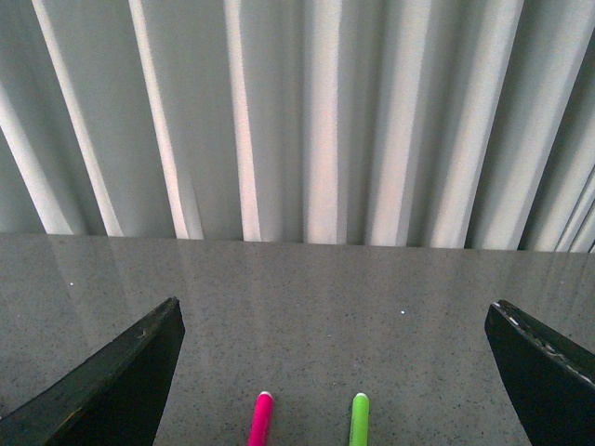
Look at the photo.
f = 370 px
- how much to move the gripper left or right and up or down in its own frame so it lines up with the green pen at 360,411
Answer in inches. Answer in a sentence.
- To line the gripper up with the green pen at 360,411 in its own frame, it should move 2 inches right and 10 inches down.
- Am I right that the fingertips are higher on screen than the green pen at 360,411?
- Yes.
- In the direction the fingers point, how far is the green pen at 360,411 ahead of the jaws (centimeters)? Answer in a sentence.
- In the pointing direction, the distance still to close between the jaws and the green pen at 360,411 is 15 centimeters.
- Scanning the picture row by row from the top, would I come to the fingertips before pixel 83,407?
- Yes.
